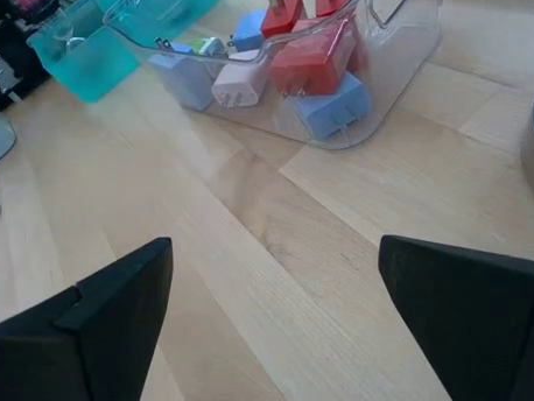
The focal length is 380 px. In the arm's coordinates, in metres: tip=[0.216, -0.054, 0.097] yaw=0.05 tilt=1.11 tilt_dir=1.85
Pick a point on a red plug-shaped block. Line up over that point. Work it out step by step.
Red plug-shaped block: pixel (287, 11)
Going straight down, the gripper lands at: (364, 359)
Offset right in the picture ≈ 0.001 m
Offset up in the picture ≈ 0.249 m
Picture right, in the arm's axes = (cos(yaw), sin(yaw)) = (cos(0.05), sin(0.05)) = (0.999, 0.050)
Picture up, in the arm's axes = (-sin(yaw), cos(yaw)) = (-0.050, 0.999)
Move = offset right × picture right + offset up × picture up = 0.001 × (0.999, 0.050) + 0.249 × (-0.050, 0.999) = (-0.011, 0.249) m
New position = tip + move = (0.216, -0.054) + (-0.011, 0.249) = (0.205, 0.195) m
Distance to move = √((-0.011)² + 0.249²) = 0.249 m
Lined up before moving (within 0.02 m)? 0.249 ≥ 0.02, so no
